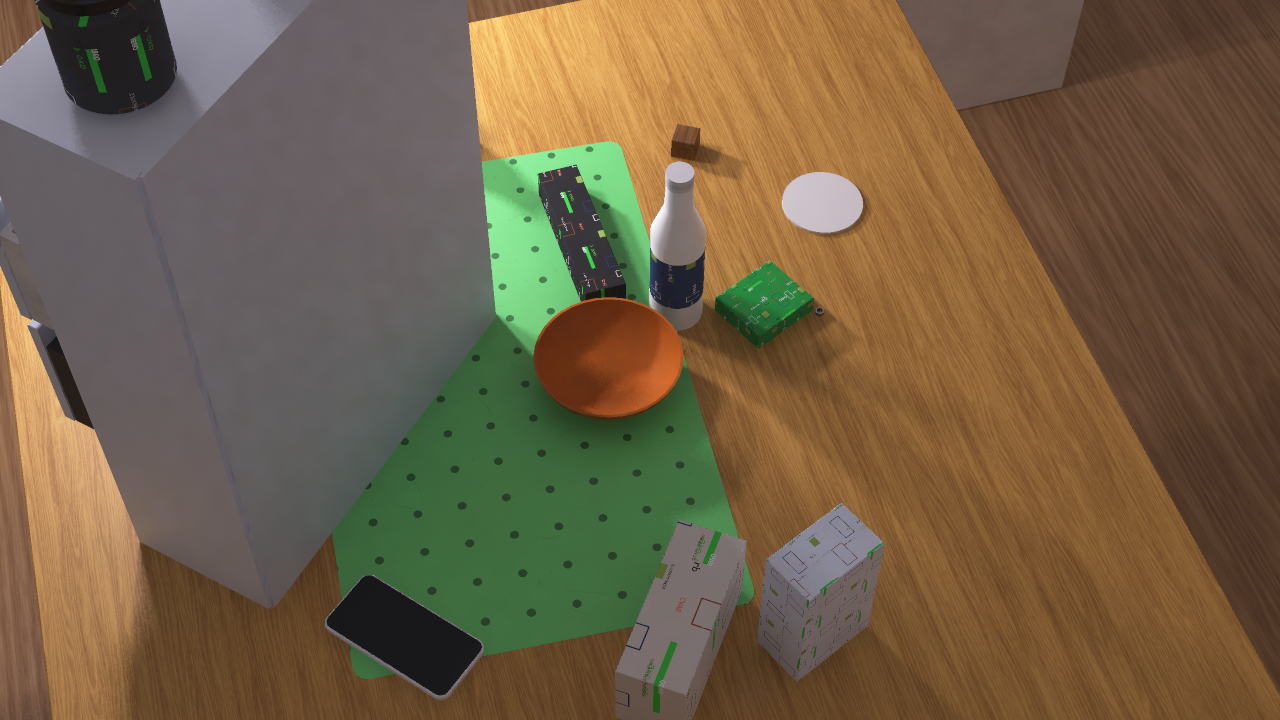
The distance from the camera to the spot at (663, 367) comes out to 207 cm.
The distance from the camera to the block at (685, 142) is 225 cm.
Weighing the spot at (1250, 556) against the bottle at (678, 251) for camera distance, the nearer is the bottle at (678, 251).
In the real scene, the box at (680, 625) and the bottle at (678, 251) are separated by 43 cm, point to point.
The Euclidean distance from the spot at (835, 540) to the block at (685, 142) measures 66 cm.
